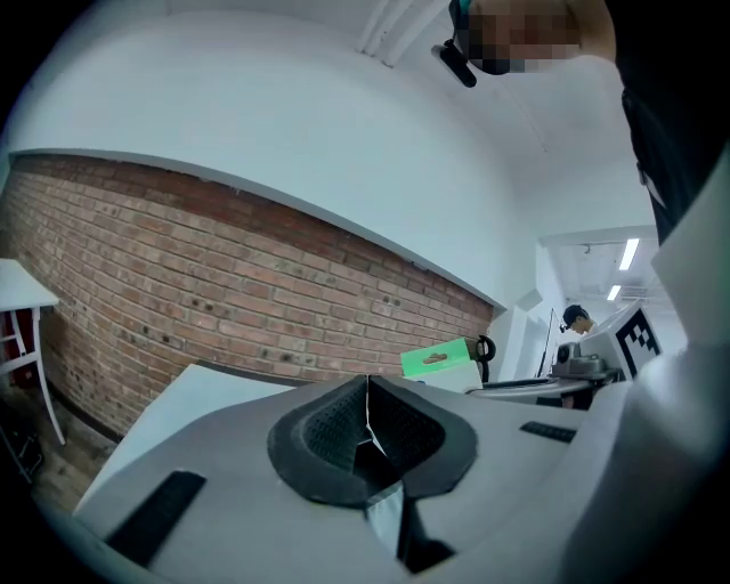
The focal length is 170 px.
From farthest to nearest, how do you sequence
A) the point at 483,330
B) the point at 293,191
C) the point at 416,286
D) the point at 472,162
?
the point at 483,330 > the point at 472,162 > the point at 416,286 > the point at 293,191

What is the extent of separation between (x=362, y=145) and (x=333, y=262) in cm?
52.5

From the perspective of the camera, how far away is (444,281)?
1.006 meters

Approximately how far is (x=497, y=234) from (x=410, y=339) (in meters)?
1.073

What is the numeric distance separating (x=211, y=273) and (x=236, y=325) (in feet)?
0.711

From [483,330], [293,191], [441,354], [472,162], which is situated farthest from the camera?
[483,330]

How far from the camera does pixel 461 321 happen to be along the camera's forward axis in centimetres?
109.9

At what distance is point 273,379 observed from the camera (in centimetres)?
58.3

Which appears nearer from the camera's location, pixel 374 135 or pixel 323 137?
pixel 323 137

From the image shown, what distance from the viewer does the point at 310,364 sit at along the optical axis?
2.212 feet

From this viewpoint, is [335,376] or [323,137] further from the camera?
[335,376]

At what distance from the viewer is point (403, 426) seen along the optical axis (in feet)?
0.242

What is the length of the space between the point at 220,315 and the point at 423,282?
0.960 meters

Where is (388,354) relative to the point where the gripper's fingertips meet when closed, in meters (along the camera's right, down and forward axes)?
(0.106, 0.268, 0.729)

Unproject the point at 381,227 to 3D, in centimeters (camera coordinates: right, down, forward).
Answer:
(6.2, -25.0, 65.4)

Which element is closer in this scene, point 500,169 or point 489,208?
point 489,208

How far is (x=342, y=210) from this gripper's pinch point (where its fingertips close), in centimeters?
59.1

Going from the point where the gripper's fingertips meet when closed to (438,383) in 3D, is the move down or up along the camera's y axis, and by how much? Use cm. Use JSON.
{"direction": "down", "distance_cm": 3.0}

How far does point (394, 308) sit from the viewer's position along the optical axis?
84.9 centimetres

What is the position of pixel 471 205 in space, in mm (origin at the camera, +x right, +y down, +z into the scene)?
(682, -549, 943)

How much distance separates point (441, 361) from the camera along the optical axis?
0.154 metres

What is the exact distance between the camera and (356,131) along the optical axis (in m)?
0.588

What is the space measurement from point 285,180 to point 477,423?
0.684 m

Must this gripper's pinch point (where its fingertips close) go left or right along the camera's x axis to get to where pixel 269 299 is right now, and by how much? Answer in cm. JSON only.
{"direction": "left", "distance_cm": 37.3}

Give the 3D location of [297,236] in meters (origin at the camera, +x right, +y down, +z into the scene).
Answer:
(-0.273, -0.216, 0.641)

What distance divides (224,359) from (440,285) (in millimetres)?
1140

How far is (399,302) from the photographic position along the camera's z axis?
0.861 meters
